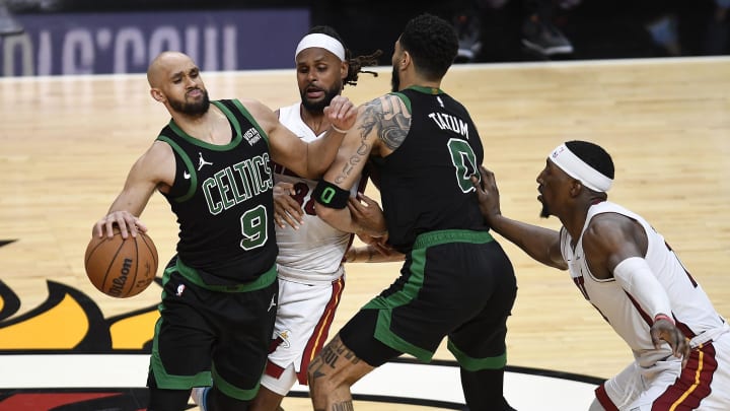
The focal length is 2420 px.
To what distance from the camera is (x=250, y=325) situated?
10586mm

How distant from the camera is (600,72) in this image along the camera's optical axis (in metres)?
27.1

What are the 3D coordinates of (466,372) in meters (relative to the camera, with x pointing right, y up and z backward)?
(0.46, -0.76, -11.01)

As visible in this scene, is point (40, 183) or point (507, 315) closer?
point (507, 315)

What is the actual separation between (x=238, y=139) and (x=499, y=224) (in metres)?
1.28

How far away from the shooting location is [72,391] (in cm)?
1314

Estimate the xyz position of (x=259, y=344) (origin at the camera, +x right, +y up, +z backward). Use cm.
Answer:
(-47, -62, -1076)

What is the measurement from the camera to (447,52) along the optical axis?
34.7 feet

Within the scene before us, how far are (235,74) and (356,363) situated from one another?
656 inches

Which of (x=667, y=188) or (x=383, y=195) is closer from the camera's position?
(x=383, y=195)

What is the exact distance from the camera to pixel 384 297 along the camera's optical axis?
10.5 meters

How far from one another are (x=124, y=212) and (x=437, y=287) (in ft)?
4.76

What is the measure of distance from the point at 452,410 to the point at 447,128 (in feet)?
8.51

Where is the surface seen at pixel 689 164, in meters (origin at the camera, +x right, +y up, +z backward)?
(2.84, 0.35, -21.16)

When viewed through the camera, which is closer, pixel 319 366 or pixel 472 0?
pixel 319 366

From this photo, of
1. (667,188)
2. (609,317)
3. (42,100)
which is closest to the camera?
(609,317)

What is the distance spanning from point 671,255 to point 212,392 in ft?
7.59

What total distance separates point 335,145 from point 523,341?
14.4 ft

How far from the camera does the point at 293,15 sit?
29.0m

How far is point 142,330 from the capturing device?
14.8 metres

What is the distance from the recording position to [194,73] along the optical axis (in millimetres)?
10430

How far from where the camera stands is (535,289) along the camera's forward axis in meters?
16.1

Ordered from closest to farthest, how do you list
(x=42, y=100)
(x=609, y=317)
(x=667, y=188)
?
(x=609, y=317) → (x=667, y=188) → (x=42, y=100)
